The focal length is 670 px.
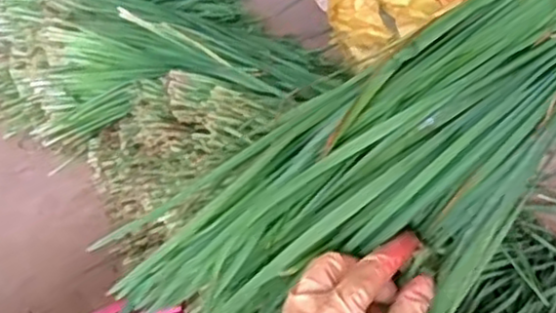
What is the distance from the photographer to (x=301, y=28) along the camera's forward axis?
1.516 metres

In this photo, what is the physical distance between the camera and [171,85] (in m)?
0.876

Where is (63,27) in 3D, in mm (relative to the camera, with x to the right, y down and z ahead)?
(-250, -157, 890)

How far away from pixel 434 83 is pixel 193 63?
24.61 inches

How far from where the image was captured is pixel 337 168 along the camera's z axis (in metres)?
0.358

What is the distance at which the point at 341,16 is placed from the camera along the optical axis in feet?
4.594

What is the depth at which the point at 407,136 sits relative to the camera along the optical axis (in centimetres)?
34.1

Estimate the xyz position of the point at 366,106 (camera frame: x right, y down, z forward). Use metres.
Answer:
(0.046, -0.026, 0.346)

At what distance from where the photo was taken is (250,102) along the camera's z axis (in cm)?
88.0

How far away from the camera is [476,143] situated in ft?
1.135

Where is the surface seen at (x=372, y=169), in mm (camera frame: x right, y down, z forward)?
(50, 7, 353)

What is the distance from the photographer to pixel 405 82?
13.32 inches

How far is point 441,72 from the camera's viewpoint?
32.4 cm
